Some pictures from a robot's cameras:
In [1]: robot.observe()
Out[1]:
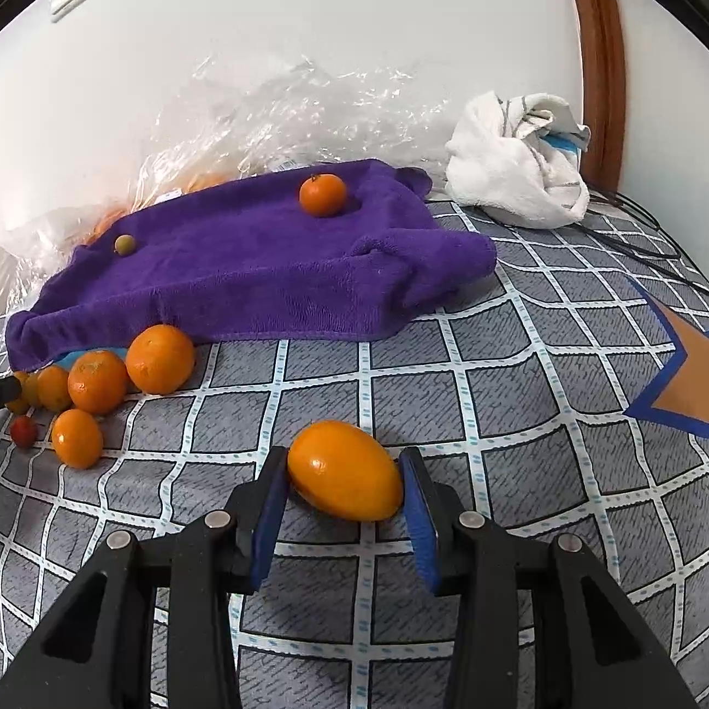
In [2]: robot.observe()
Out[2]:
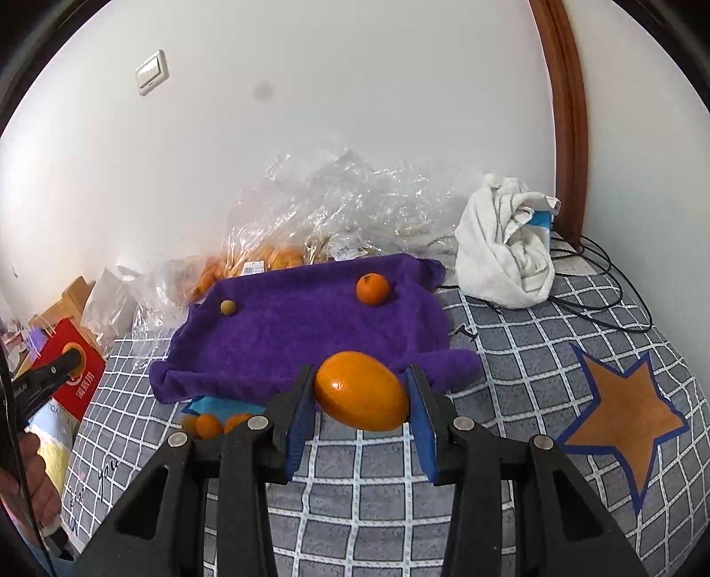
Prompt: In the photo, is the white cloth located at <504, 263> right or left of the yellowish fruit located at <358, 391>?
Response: right

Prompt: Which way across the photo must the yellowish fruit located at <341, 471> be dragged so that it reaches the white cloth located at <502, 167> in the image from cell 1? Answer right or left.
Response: right

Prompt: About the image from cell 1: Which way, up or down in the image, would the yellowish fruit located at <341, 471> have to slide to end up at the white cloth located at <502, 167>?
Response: up

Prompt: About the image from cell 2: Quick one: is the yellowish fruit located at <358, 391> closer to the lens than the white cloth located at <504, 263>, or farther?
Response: closer

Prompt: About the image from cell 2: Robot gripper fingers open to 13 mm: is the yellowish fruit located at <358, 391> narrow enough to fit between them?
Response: no

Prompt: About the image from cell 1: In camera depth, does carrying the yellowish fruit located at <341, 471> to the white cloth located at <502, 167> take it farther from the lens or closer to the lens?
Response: farther

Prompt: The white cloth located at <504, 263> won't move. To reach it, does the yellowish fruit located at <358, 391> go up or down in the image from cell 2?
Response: up

